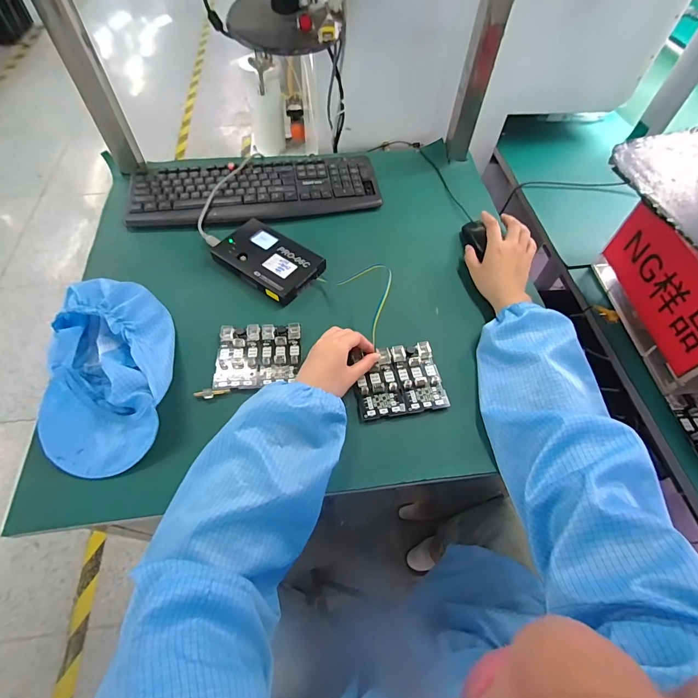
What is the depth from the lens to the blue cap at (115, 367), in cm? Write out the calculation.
Opposite edges: (123, 281), (92, 479)
Physical span across the view ≈ 25.6 cm
Span in pixels = √((123 - 92)² + (479 - 281)²) = 200 px
Focal length ≈ 370 px
Depth = focal length · physical span / span in pixels = 370 · 25.6 / 200 = 47.4 cm
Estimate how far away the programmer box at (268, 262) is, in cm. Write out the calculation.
Opposite edges: (230, 234), (305, 286)
Physical span across the view ≈ 14.7 cm
Span in pixels = √((305 - 230)² + (286 - 234)²) = 91 px
Depth = focal length · physical span / span in pixels = 370 · 14.7 / 91 = 59.8 cm
